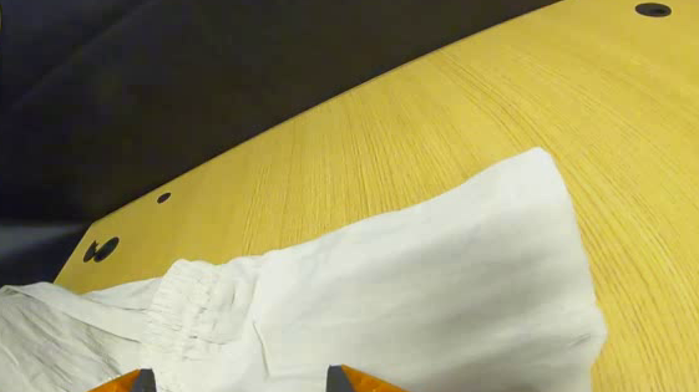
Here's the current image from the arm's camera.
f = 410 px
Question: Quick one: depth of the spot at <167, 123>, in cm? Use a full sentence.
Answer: The depth of the spot at <167, 123> is 50.3 cm.

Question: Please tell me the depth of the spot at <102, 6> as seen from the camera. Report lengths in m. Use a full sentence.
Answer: The depth of the spot at <102, 6> is 0.358 m.

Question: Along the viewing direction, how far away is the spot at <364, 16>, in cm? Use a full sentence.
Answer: Seen from the camera, the spot at <364, 16> lies at a depth of 44.3 cm.

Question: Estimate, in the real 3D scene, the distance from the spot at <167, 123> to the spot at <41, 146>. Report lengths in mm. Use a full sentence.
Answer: The spot at <167, 123> and the spot at <41, 146> sit about 216 mm from each other.

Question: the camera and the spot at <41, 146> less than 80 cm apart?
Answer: yes

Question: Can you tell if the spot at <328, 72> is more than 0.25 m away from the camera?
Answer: yes

